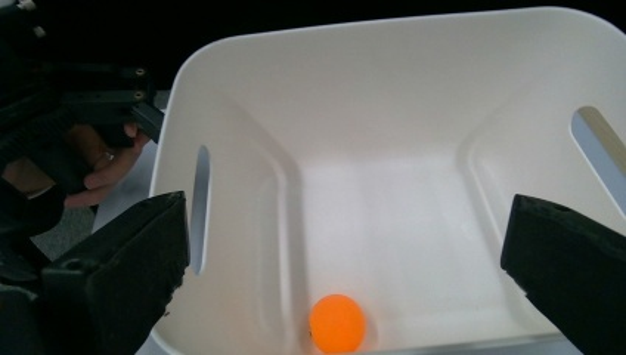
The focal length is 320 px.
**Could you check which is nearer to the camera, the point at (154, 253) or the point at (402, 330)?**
point at (154, 253)

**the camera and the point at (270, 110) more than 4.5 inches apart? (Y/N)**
Y

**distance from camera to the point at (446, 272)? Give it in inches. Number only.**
10.4

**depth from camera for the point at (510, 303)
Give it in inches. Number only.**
9.8

